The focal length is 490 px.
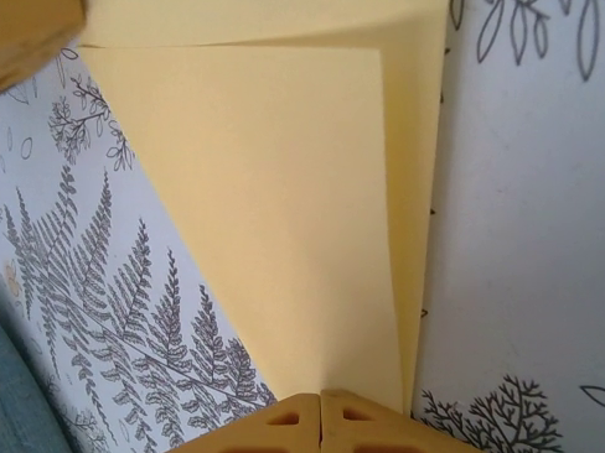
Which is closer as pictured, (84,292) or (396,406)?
(396,406)

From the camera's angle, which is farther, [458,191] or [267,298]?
[267,298]

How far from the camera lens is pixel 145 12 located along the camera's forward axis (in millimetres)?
99

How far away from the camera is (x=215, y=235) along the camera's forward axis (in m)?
0.102

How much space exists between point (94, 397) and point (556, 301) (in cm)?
16.7

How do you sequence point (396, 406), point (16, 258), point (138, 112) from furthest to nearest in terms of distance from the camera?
point (16, 258), point (138, 112), point (396, 406)

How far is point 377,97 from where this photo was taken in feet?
0.224

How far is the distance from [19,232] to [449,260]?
175mm

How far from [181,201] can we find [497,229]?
0.227ft

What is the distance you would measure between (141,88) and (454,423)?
9.0cm

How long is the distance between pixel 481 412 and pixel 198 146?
2.75 inches

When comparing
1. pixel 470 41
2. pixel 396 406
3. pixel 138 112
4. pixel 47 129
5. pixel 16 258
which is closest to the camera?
pixel 470 41

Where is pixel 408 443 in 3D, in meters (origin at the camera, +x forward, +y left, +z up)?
(0.070, -0.016, -0.032)

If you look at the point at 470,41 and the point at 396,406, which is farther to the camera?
the point at 396,406

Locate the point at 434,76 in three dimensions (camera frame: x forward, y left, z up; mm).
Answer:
(63, -17, 19)

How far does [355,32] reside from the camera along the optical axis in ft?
0.223

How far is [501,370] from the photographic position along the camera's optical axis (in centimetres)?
6.7

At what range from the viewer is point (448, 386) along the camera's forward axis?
7.4 centimetres

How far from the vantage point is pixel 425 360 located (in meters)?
0.075

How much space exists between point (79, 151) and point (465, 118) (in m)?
0.111

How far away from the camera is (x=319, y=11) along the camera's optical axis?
71 mm

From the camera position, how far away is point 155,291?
127mm

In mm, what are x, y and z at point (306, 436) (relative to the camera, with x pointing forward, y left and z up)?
(72, -1, -32)
